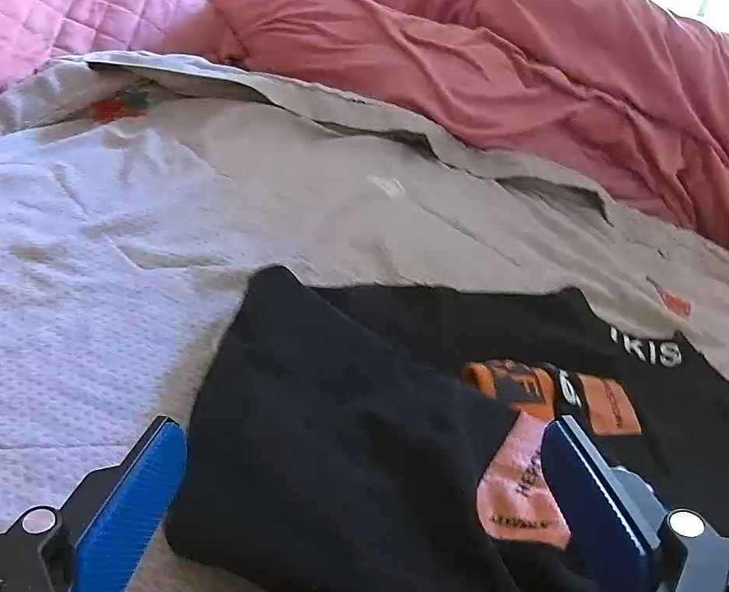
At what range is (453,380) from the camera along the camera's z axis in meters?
0.218

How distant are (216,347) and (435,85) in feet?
1.378

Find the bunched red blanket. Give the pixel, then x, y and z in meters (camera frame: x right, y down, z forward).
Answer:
(595, 59), at (0.309, -0.316, 0.532)

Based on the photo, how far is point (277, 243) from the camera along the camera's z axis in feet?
0.990

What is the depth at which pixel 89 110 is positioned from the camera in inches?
13.99

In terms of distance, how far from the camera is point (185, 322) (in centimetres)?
23.2

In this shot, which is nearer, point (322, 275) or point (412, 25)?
point (322, 275)

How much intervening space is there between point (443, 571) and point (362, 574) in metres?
0.028

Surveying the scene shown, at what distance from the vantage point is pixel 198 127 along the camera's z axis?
37.7 cm

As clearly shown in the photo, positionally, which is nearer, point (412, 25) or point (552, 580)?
point (552, 580)

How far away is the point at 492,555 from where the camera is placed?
0.464 feet

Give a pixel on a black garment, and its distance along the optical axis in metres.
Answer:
[517,425], 0.202 metres

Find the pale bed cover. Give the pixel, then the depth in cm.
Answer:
(12, 269), 21.0 cm

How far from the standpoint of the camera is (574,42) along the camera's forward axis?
1.751 feet

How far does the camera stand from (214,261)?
0.890 ft

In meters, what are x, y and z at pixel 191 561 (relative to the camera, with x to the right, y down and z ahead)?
(-0.058, 0.090, 0.137)

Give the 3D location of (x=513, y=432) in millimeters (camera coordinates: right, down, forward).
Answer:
(66, 60, 198)

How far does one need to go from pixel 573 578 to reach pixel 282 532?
107 mm

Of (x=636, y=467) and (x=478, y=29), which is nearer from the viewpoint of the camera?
(x=636, y=467)
